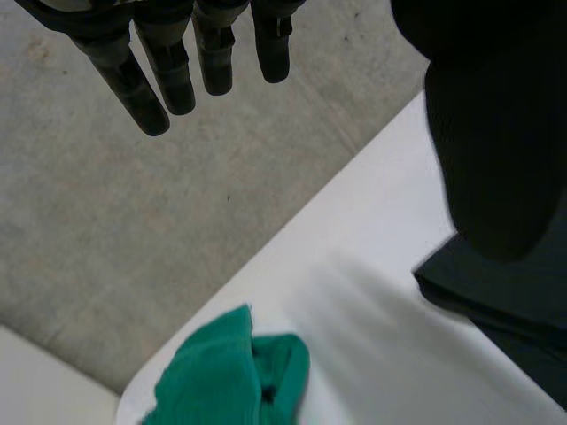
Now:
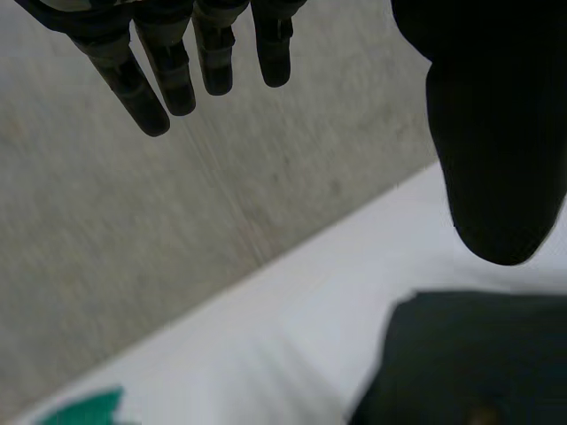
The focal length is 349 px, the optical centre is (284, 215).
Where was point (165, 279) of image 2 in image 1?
[254, 189]
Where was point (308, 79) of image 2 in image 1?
out of view
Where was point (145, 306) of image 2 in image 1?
[242, 223]
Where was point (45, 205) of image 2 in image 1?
[108, 136]
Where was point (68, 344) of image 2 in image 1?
[179, 277]
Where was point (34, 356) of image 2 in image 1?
[152, 293]
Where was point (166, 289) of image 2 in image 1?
[258, 199]
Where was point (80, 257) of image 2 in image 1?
[161, 184]
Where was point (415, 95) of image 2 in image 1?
out of view
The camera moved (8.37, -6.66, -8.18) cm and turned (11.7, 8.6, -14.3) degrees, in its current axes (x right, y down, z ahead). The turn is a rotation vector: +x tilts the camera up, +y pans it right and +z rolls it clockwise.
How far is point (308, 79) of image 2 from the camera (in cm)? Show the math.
Match in image 1: out of view, so can't triangulate
Depth ≈ 69.1 cm
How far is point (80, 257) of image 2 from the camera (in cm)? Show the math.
Match in image 1: (161, 184)
Lens distortion: small
Without the rotation = (161, 184) rotated by (-11.7, -8.6, 14.3) degrees = (103, 217)
Shift in y = 217 - 257 = -40 px
Pixels from centre = 217 - 215 = 2 px
Depth = (focal length * move down - pixels from centre * move ahead) / shift = (349 * (-6.66) - 2 * (-8.18)) / (-40) = (-2324.34 - (-16.36)) / (-40) = -2307.98 / (-40) = 57.7 cm
